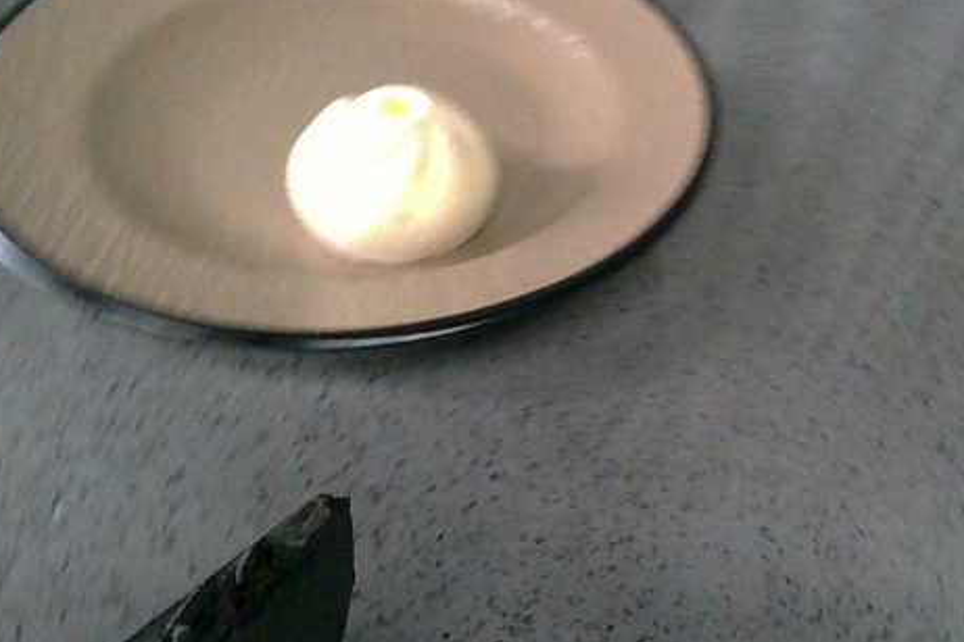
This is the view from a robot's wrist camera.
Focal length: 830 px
**Which way should I jog the tool to line it up with the beige-brown plate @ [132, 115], left or right?**
left

**remaining end effector advance to the beige-brown plate in mm?**
175

**Need the vertical delta between the gripper's pointing axis and the beige-brown plate in end-effector coordinates. [mm] Use signs: + is up.**
+2

